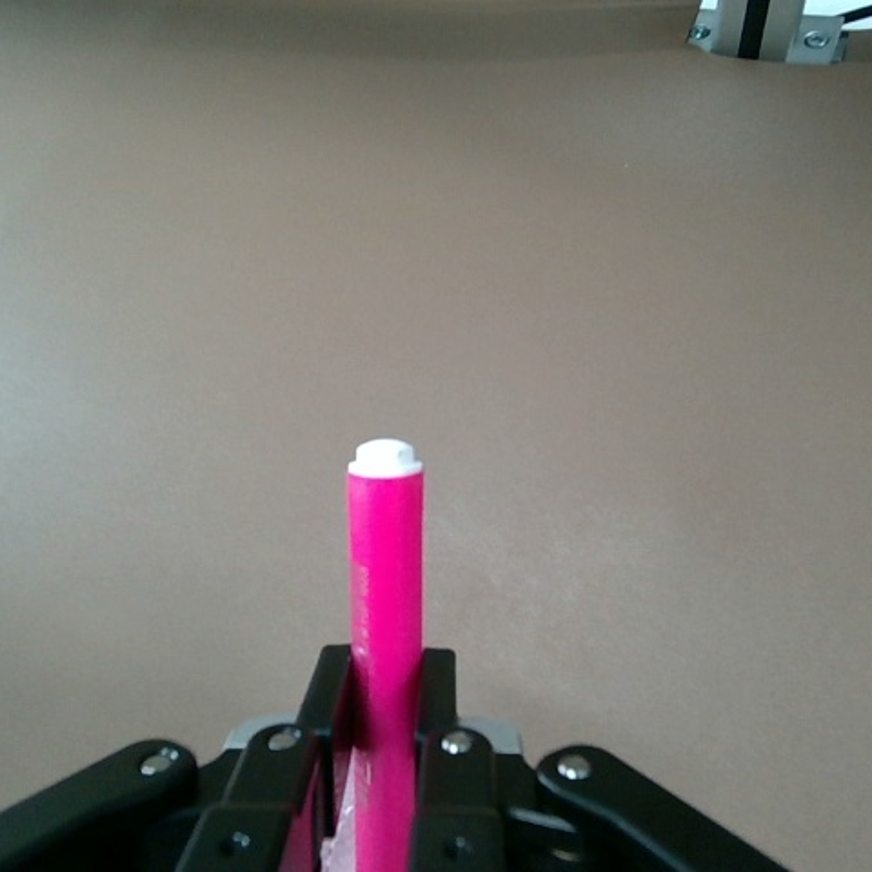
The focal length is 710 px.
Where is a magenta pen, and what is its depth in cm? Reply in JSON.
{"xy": [387, 618], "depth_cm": 13.9}
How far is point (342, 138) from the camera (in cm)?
42.3
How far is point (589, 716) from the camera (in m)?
0.26
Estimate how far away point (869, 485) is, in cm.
27.5
